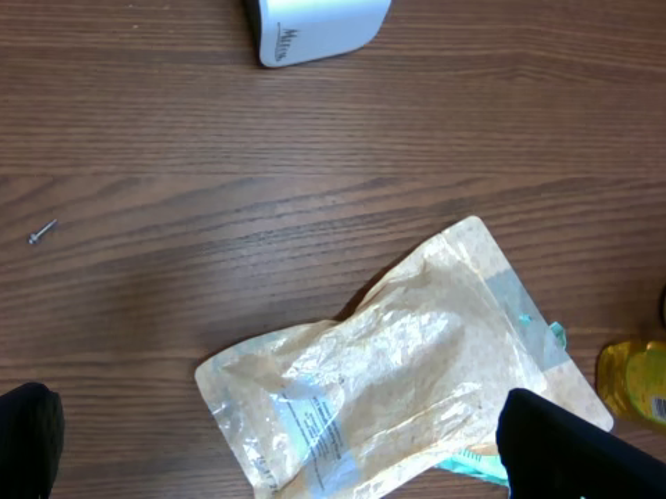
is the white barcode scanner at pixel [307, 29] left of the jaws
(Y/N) N
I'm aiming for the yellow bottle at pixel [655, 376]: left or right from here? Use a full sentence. Horizontally, the yellow bottle at pixel [655, 376] is offset from the gripper to the right.
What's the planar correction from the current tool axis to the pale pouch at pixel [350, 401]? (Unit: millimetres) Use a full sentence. In the end effector's frame, pointing the fingers straight at the pale pouch at pixel [350, 401] calls for a shift of 49 millimetres right and 145 millimetres down.
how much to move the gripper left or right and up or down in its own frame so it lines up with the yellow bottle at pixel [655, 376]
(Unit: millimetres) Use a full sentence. The in-plane displacement from the gripper axis to the yellow bottle at pixel [655, 376] amounts to 264 millimetres right and 143 millimetres down.
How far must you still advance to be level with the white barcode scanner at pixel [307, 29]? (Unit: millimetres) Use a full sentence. Counting only the direction the gripper points, the white barcode scanner at pixel [307, 29] is ahead of the jaw tips by 254 millimetres.
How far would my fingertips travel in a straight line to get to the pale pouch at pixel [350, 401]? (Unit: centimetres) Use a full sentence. Right now, the pale pouch at pixel [350, 401] is 21.4 centimetres from the gripper tips.
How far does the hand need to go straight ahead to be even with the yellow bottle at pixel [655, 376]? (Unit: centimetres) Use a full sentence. The remaining forward travel before the fingers are even with the yellow bottle at pixel [655, 376] is 17.0 centimetres.
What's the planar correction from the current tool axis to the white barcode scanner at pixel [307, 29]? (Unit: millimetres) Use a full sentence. The in-plane displacement from the gripper axis to the white barcode scanner at pixel [307, 29] amounts to 20 millimetres right and 73 millimetres up.
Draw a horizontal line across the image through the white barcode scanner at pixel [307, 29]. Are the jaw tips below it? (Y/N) Y.
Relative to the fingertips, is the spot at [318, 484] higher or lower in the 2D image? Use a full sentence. The spot at [318, 484] is lower in the 2D image.
